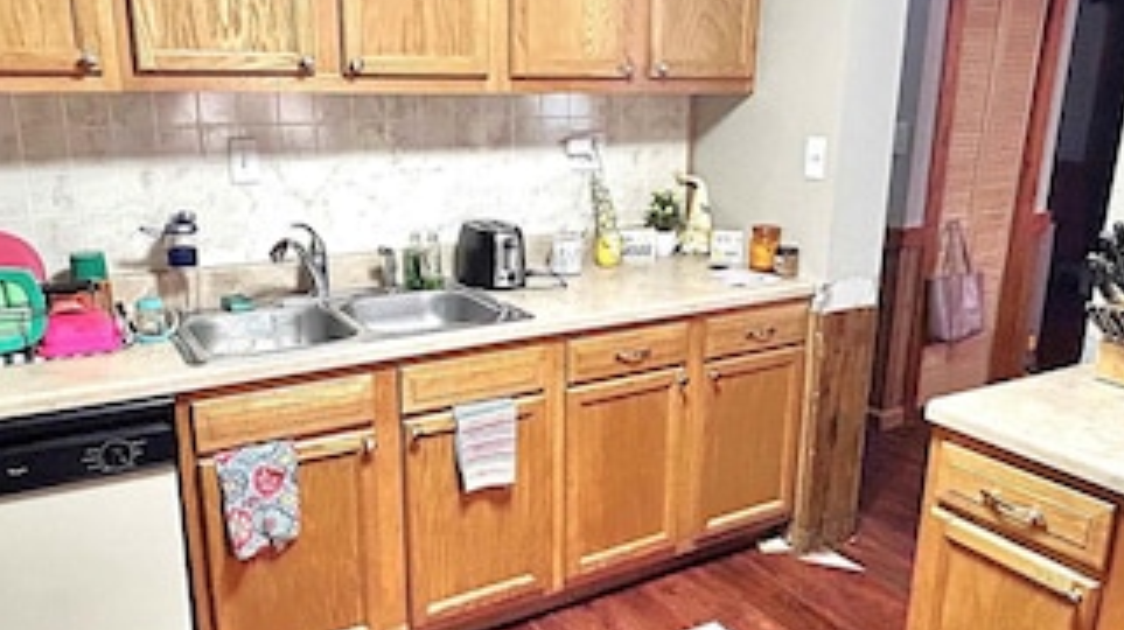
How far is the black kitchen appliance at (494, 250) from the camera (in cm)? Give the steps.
Edges: (453, 255), (525, 255)
Real size ≈ 20.5 cm
Size in the image = 525 − 453 = 72 px
Focal length ≈ 920 px
Distance from the camera = focal length × real size ÷ size in the image = 920 × 20.5 ÷ 72 = 261.9 cm
